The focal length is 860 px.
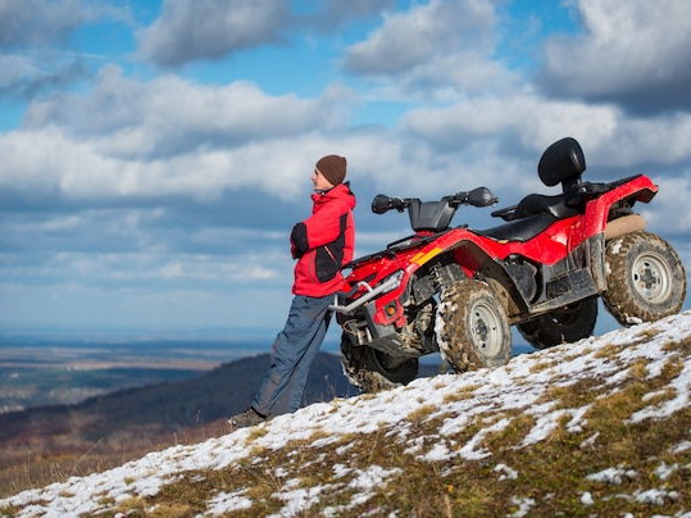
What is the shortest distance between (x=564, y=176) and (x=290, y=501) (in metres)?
7.62

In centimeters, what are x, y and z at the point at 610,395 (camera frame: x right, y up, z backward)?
(214, -110, -695)

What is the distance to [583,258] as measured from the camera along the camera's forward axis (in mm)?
11468

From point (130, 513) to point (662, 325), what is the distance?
19.9 feet

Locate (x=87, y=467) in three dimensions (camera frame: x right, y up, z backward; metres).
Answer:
(-3.35, -2.71, -11.09)

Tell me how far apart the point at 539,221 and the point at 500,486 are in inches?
243

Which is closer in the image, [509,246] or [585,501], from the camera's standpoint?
[585,501]

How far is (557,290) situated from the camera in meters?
11.4

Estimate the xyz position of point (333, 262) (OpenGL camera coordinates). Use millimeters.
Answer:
(-139, -39, -10304)

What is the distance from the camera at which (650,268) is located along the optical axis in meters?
11.9

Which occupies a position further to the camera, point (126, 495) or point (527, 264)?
point (527, 264)

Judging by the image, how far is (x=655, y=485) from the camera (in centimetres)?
544

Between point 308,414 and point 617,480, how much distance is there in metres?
4.91

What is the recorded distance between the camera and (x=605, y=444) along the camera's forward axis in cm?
617

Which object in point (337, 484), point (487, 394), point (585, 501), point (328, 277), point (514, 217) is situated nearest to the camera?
point (585, 501)

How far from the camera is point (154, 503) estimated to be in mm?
7426

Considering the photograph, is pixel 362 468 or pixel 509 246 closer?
pixel 362 468

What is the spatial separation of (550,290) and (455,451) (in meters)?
5.04

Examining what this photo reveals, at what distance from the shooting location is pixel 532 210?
12164mm

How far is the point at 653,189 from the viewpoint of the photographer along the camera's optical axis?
1246 centimetres

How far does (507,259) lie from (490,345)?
1.42 m

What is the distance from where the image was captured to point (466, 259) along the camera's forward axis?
10874 millimetres

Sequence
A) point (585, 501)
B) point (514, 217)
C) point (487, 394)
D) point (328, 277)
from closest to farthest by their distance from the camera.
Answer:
point (585, 501) < point (487, 394) < point (328, 277) < point (514, 217)
